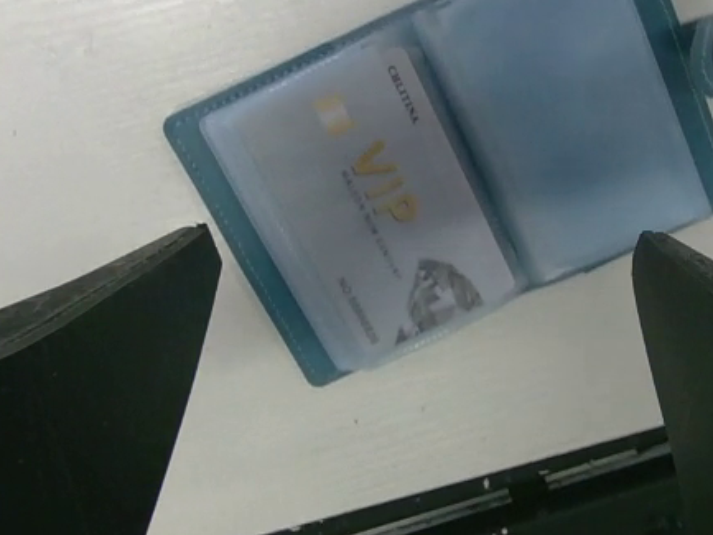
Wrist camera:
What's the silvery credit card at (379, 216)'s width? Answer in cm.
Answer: 6.5 cm
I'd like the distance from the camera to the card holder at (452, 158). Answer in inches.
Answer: 8.5 in
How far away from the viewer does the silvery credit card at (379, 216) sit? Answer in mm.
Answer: 219 mm
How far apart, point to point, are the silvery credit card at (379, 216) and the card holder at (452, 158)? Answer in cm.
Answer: 2.8 cm
